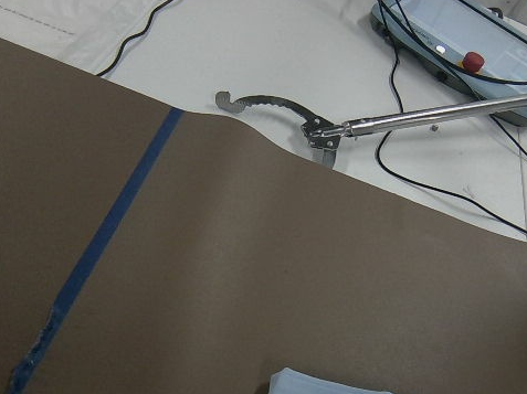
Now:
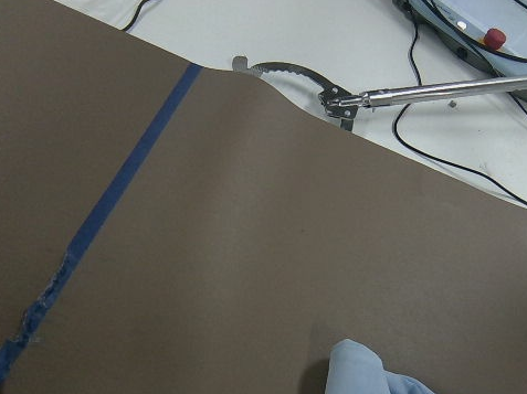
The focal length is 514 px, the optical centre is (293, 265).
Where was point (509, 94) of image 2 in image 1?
[490, 116]
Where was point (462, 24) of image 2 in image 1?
[441, 49]
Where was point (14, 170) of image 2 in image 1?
[0, 227]
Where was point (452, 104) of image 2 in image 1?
[433, 128]
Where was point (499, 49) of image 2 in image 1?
[478, 71]
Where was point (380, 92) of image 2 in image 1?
[362, 121]
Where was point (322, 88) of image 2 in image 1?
[304, 120]
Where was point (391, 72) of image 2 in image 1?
[373, 98]
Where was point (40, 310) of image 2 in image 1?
[27, 368]
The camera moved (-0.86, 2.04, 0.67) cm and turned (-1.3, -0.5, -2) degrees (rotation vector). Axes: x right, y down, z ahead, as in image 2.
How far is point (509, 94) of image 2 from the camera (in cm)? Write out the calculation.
Same point in image 1: (490, 116)
Lens distortion: small
Without the rotation = (490, 116) rotated by (1.3, 0.5, 2) degrees = (502, 110)
Parallax in y = 110 - 94 = 16 px
Pixels from centre = 110 - 265 = -155 px
Depth = (focal length * move down - pixels from centre * move ahead) / parallax = (514 * 2.04 - (-155) * 0.67) / 16 = (1048.56 - (-103.85)) / 16 = 1152.41 / 16 = 72.0 cm
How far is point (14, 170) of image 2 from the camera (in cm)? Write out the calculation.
Same point in image 1: (0, 227)
Lens distortion: small
Without the rotation = (0, 227) rotated by (1.3, 0.5, 2) degrees = (7, 205)
Parallax in y = 205 - 170 = 35 px
Pixels from centre = 205 - 265 = -60 px
Depth = (focal length * move down - pixels from centre * move ahead) / parallax = (514 * 2.04 - (-60) * 0.67) / 35 = (1048.56 - (-40.2)) / 35 = 1088.76 / 35 = 31.1 cm
